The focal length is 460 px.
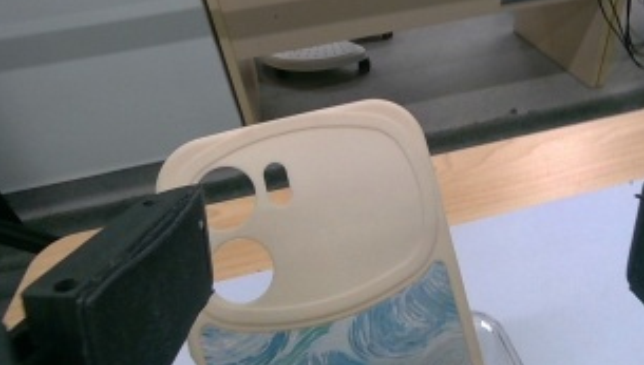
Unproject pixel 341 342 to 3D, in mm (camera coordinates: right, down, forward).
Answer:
(6, 47, 135)

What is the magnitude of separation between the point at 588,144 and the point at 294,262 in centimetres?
30.6

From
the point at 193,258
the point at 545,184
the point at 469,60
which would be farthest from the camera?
the point at 469,60

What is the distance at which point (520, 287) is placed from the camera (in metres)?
0.233

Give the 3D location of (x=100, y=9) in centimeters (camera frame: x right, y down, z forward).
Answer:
(-52.1, -41.1, 113.5)

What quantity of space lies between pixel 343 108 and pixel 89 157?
139.9 cm

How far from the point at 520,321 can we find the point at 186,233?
0.625 feet

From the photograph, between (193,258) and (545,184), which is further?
(545,184)

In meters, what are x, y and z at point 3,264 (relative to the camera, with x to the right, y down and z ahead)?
(-0.811, 0.211, 1.262)

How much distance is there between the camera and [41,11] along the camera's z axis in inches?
44.33

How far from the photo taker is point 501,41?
1.872 metres

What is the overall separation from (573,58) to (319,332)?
5.901ft

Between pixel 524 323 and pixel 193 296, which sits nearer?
pixel 193 296

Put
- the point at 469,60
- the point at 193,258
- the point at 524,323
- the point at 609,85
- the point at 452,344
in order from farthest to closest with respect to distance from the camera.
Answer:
the point at 469,60 → the point at 609,85 → the point at 524,323 → the point at 452,344 → the point at 193,258

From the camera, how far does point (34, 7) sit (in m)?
1.119

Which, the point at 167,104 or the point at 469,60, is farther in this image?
the point at 469,60

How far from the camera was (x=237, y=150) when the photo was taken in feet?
0.463

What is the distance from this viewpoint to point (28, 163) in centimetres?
135.8

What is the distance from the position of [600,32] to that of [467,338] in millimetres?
1646

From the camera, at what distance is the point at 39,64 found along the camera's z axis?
3.919ft

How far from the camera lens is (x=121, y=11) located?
114.3cm

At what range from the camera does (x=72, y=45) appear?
3.862ft

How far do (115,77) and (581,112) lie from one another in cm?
138.8
